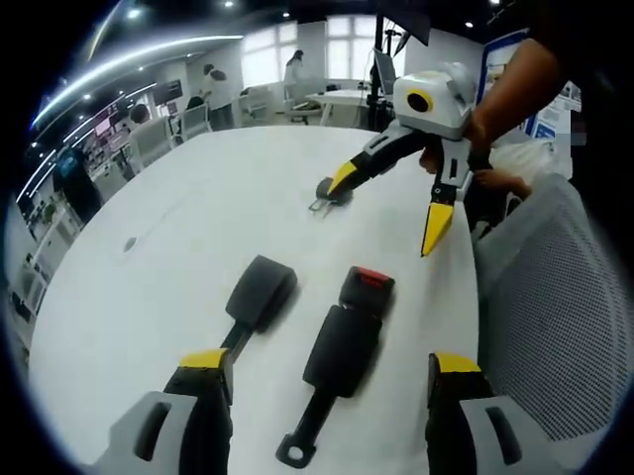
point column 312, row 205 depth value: 338 millimetres
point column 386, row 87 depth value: 646 millimetres
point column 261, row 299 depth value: 199 millimetres
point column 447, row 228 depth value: 170 millimetres
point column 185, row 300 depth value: 224 millimetres
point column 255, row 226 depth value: 310 millimetres
